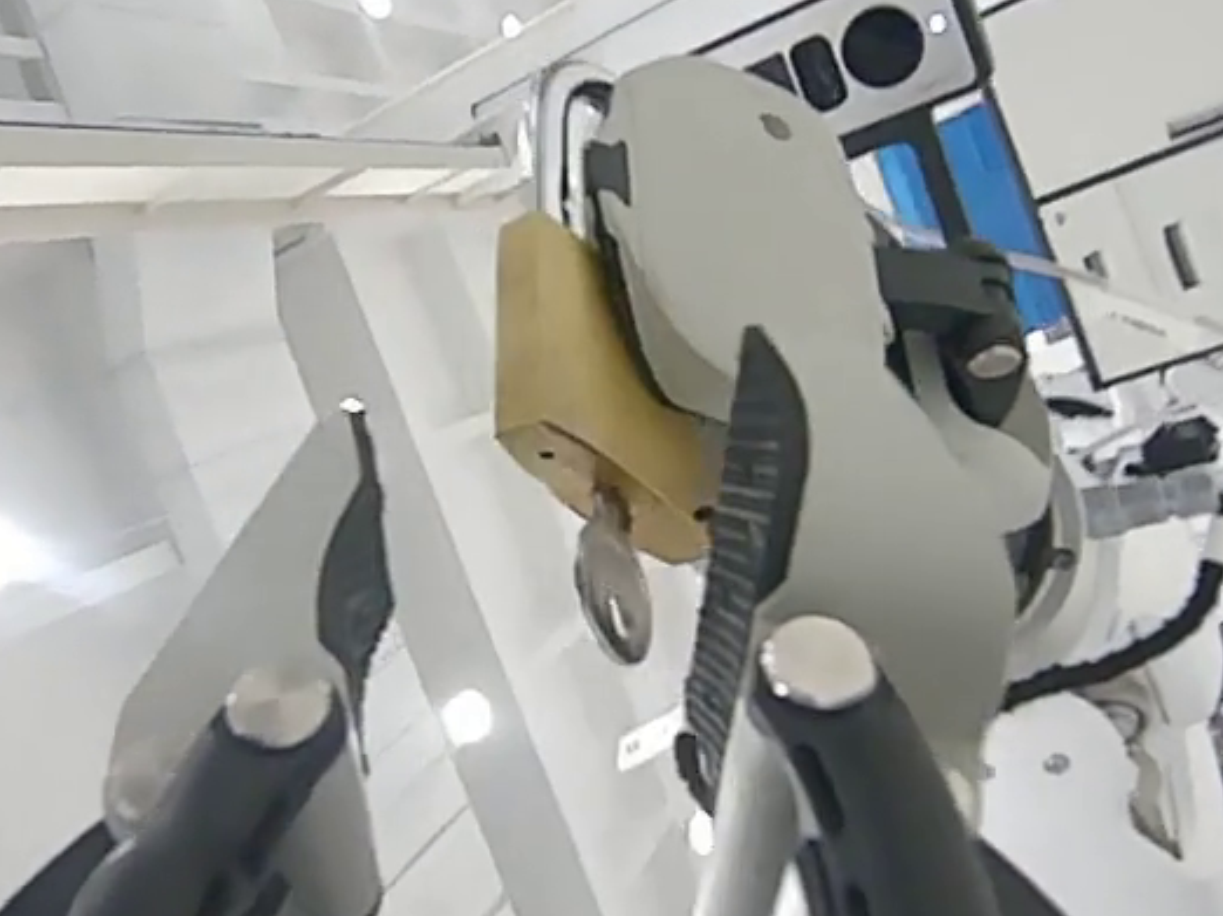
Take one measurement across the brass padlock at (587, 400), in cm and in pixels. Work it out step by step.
Physical size ≈ 2.5 cm
Opposite edges: (509, 451), (643, 365)
Apparent size = √((643 - 509)² + (451 - 365)²) = 159 px
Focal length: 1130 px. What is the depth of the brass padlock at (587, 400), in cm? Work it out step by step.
Distance from the camera = focal length × physical size / apparent size = 1130 × 2.5 / 159 = 17.8 cm
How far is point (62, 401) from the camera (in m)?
3.780
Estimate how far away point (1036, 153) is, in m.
2.135
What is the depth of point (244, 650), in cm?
11.5
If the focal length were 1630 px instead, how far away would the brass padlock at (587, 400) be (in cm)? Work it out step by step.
Distance from the camera = focal length × physical size / apparent size = 1630 × 2.5 / 159 = 25.6 cm
